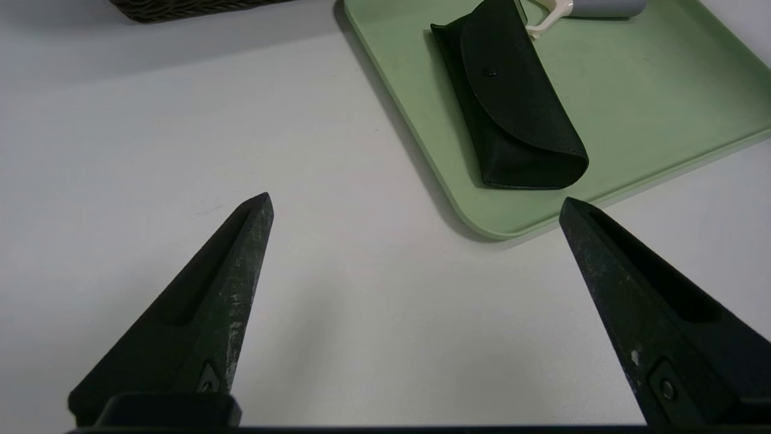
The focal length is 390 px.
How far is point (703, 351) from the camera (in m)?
0.068
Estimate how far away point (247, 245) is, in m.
0.101
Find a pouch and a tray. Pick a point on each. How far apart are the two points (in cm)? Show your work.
Pouch: at (512, 102), depth: about 27.6 cm
Tray: at (662, 102), depth: about 35.2 cm
Gap in the image plane: about 16.5 cm
Depth gap = 35.2 - 27.6 = 7.6 cm
Total distance = sqrt(gap in the image plane^2 + depth gap^2) = sqrt(16.5^2 + 7.6^2) = 18.2 cm
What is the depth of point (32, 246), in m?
0.221
